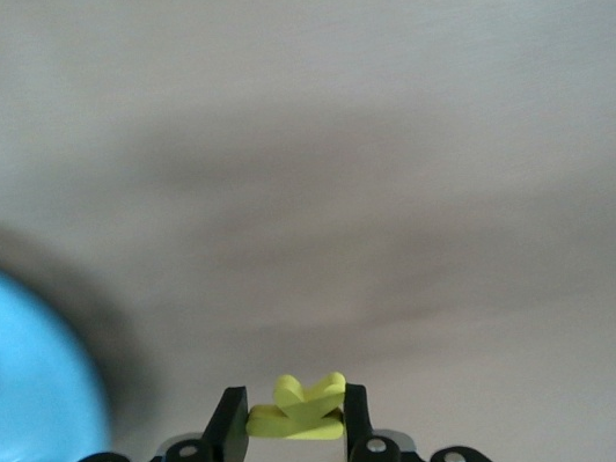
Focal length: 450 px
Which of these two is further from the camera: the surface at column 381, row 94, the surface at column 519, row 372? The surface at column 519, row 372.
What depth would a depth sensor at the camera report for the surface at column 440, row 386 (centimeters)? 22.9 cm.
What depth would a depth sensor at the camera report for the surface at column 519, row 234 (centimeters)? 19.8 cm.
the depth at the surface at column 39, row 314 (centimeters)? 21.5 cm.
